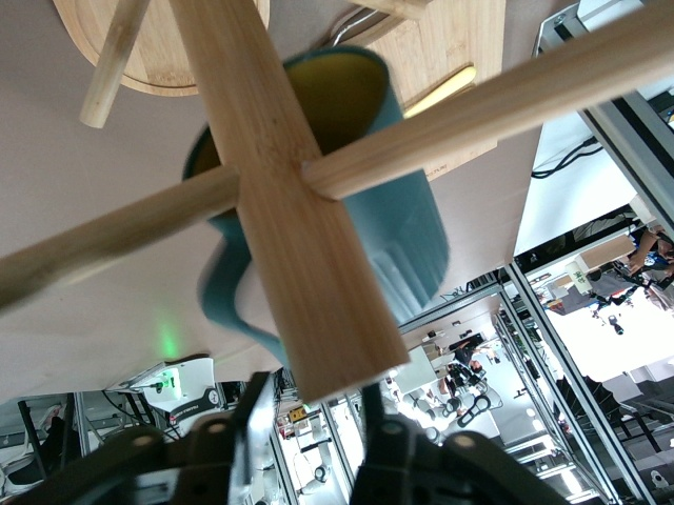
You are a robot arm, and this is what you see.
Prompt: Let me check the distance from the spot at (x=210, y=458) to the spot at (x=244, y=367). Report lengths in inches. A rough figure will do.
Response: 57 in

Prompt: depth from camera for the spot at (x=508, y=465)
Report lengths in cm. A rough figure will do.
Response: 10 cm

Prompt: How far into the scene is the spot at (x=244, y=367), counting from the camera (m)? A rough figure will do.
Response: 1.47 m

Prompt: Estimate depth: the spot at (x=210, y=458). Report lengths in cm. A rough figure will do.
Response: 10 cm

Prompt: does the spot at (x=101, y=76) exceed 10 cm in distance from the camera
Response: yes

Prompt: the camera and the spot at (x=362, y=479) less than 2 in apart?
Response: no

